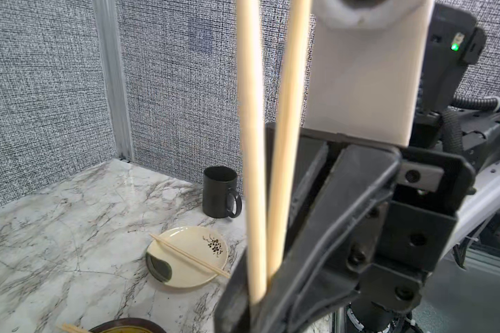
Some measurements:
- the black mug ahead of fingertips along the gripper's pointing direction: 41.2 centimeters
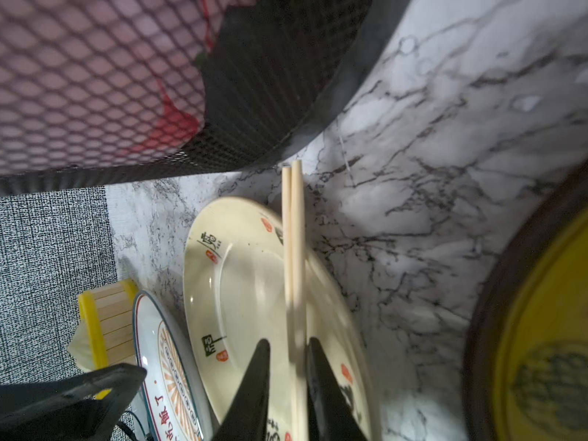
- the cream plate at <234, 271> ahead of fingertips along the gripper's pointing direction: 6.5 centimeters
